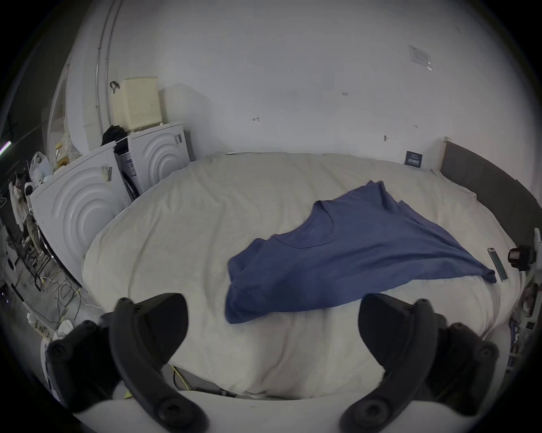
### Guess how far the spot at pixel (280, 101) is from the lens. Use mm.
953 millimetres

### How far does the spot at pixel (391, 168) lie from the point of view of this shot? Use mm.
800 millimetres

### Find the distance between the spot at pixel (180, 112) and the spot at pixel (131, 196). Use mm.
895 millimetres

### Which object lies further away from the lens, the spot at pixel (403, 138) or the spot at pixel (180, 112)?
the spot at pixel (180, 112)

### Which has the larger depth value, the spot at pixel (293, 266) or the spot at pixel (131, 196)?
the spot at pixel (131, 196)

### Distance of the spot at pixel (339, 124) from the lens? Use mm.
957 millimetres

